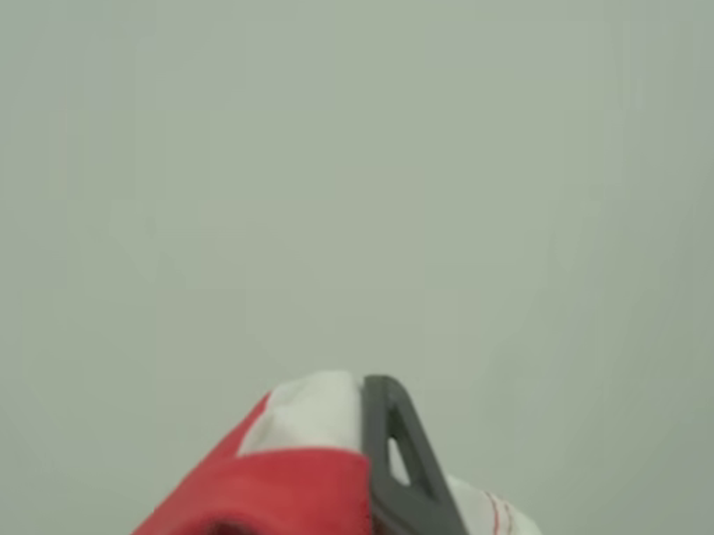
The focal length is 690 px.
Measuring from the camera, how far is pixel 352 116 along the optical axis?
0.429 m

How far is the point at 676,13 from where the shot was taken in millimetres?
461

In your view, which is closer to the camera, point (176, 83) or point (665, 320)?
point (176, 83)

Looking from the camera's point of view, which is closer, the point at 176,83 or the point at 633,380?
the point at 176,83

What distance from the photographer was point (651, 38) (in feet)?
1.509

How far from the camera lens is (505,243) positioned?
454 millimetres

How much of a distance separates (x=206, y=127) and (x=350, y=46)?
0.320 feet

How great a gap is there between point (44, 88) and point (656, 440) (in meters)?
0.461

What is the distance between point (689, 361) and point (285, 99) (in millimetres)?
324

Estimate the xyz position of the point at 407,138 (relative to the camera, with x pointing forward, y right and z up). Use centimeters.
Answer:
(43.6, 3.1, 7.8)

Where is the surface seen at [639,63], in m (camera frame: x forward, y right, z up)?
(0.459, 0.179, 0.128)

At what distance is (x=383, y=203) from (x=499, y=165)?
3.09 inches

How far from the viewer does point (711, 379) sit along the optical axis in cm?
48.8

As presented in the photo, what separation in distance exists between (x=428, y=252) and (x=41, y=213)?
0.763 ft

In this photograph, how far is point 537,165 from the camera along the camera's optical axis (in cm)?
45.6

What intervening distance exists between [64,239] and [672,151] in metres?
0.386

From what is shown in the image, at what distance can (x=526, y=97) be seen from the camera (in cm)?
45.0

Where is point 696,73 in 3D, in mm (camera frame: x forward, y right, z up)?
(466, 219, 124)

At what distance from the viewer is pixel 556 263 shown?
46.2cm

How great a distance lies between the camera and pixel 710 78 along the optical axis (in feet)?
1.542
